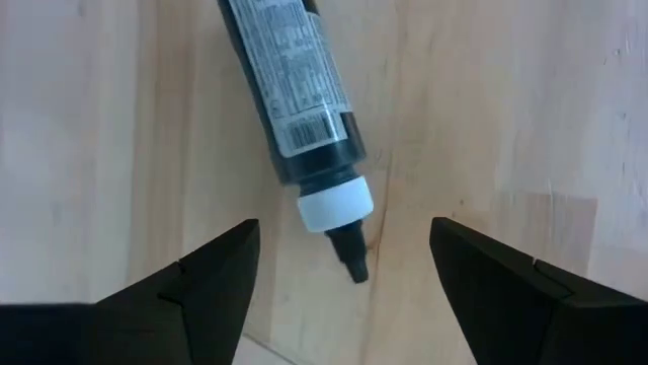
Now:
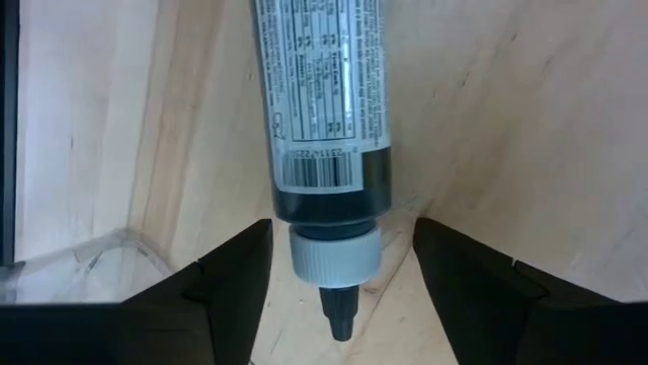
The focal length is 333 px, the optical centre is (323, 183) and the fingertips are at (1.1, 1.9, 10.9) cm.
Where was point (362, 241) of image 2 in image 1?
[353, 182]
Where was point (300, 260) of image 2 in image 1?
[307, 213]
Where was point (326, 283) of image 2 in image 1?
[332, 225]
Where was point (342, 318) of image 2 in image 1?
[357, 260]
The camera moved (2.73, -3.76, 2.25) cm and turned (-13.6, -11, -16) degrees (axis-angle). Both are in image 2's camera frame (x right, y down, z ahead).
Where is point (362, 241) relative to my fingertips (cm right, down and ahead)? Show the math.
Match in image 1: (353, 182)
Lens distortion: small
With the camera's turn undone = (353, 182) rotated by (13.6, 11, 16) degrees = (431, 119)
Parallax in y = 119 − 241 = -122 px
Pixels from centre = 119 − 183 = -64 px
Depth = (focal length × move down − pixels from centre × move ahead) / parallax = (333 × (-3.76) − (-64) × 2.25) / (-122) = (-1252.08 − (-144)) / (-122) = -1108.08 / (-122) = 9.1 cm
Right of the camera = (x − centre x) × depth / focal length = (362 − 323) × 9.1 / 333 = 1.1 cm
Down from the camera = (y − centre y) × depth / focal length = (241 − 183) × 9.1 / 333 = 1.6 cm
From the fingertips = (right, down, depth) − fingertips = (1.1, 1.6, 9.1) − (1.1, 1.9, 10.9) = (0.0, -0.3, -1.8) cm
Between the fingers? yes
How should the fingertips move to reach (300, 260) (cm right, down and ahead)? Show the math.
Match in image 1: (307, 213)
Lens distortion: small
With the camera's turn undone = (307, 213) rotated by (13.6, 11, 16) degrees = (374, 138)
Parallax in y = 138 − 260 = -122 px
Pixels from centre = 138 − 183 = -45 px
Depth = (focal length × move down − pixels from centre × move ahead) / parallax = (333 × (-3.76) − (-45) × 2.25) / (-122) = (-1252.08 − (-101.25)) / (-122) = -1150.83 / (-122) = 9.4 cm
Right of the camera = (x − centre x) × depth / focal length = (300 − 323) × 9.4 / 333 = -0.6 cm
Down from the camera = (y − centre y) × depth / focal length = (260 − 183) × 9.4 / 333 = 2.2 cm
From the fingertips = (right, down, depth) − fingertips = (-0.6, 2.2, 9.4) − (1.1, 1.9, 10.9) = (-1.7, 0.3, -1.5) cm
Between the fingers? yes
